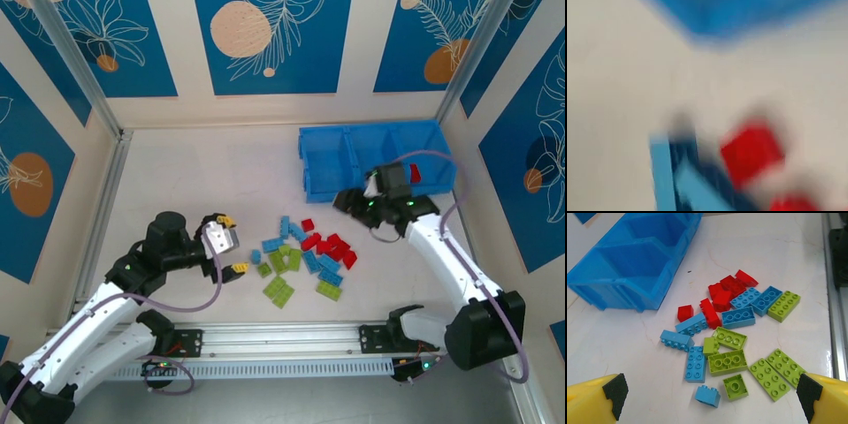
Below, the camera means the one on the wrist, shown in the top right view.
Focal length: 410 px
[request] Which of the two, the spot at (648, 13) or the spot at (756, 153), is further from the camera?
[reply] spot at (648, 13)
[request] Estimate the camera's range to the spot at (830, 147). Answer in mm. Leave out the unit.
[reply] 250
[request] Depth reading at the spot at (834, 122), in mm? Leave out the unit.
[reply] 250
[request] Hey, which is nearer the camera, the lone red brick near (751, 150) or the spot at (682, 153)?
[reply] lone red brick near (751, 150)
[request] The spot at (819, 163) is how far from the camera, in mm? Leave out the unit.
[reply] 254
